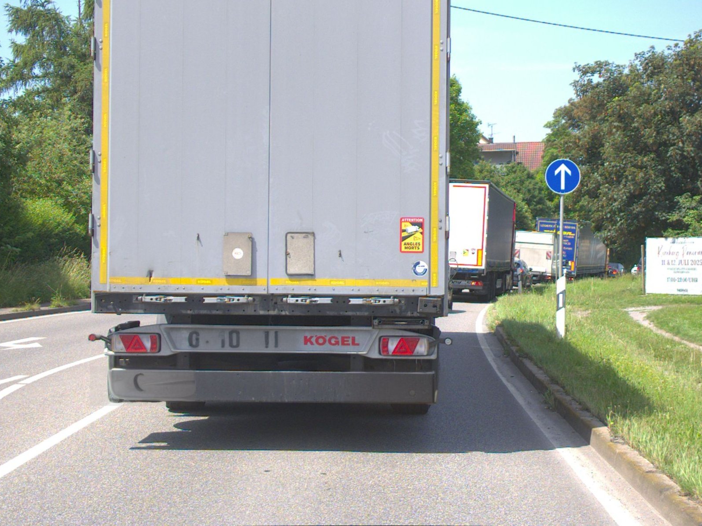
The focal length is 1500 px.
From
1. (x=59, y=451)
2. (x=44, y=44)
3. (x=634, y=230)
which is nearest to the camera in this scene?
(x=59, y=451)

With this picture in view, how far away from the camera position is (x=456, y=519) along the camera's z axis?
328 inches

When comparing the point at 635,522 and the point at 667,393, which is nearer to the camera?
the point at 635,522

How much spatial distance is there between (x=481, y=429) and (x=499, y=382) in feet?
15.1

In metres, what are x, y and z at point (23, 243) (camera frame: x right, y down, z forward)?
(-7.53, -0.45, 34.55)

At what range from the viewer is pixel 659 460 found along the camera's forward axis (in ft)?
31.2

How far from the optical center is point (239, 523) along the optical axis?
820cm

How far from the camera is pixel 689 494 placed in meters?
8.27

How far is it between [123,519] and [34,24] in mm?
49913

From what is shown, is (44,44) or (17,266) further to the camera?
(44,44)

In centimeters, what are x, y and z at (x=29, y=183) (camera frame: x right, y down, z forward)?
(-741, -181, 3463)

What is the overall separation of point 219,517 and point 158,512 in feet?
1.25

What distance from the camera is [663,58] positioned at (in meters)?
52.4

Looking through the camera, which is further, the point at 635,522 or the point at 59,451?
the point at 59,451

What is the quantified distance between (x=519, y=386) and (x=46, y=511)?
28.6 ft

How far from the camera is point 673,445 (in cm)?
988

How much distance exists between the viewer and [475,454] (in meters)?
11.0

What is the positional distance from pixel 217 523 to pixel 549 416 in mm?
5917

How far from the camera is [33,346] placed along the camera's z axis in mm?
21096

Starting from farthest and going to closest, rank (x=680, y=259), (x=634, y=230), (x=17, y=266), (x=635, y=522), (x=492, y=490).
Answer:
1. (x=634, y=230)
2. (x=680, y=259)
3. (x=17, y=266)
4. (x=492, y=490)
5. (x=635, y=522)

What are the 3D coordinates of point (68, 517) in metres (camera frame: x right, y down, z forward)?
(-1.58, 1.41, 8.41)

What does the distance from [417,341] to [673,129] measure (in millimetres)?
42313

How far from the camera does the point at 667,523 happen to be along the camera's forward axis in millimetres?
8243
